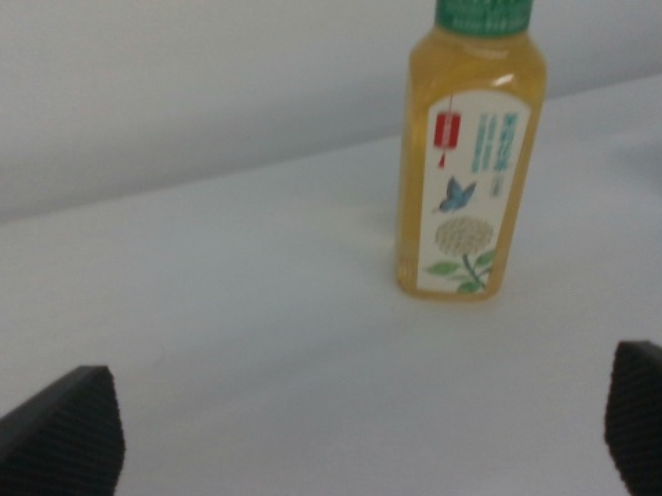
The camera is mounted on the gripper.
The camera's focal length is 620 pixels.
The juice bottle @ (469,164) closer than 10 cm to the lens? No
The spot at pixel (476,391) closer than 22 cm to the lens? No
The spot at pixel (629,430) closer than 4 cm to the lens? No
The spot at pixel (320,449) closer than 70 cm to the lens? Yes
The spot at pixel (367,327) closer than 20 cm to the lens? No
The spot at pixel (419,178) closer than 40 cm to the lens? Yes
